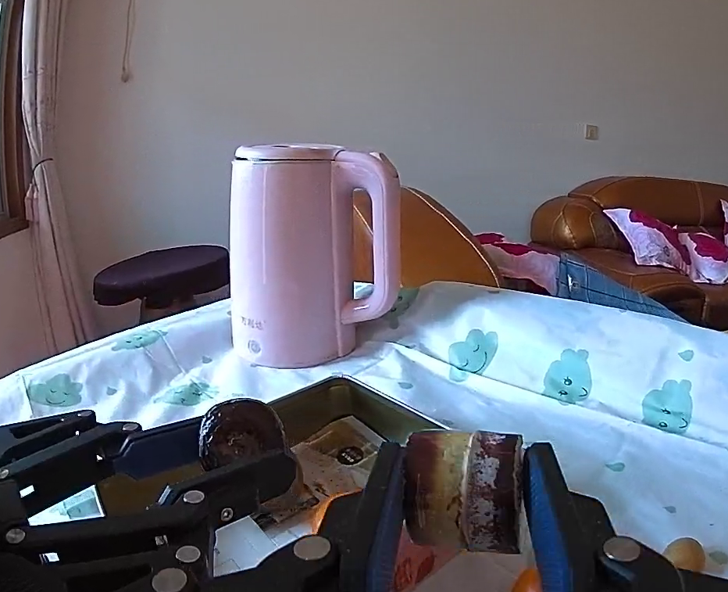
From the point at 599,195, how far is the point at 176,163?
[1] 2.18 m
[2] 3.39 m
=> 1
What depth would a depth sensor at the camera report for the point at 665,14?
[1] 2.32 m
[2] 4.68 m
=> 1
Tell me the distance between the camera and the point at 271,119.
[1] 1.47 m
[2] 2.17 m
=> 2
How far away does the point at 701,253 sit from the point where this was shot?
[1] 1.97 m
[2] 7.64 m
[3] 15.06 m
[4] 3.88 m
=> 1
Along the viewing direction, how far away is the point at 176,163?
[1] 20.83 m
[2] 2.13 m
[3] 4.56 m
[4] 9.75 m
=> 2
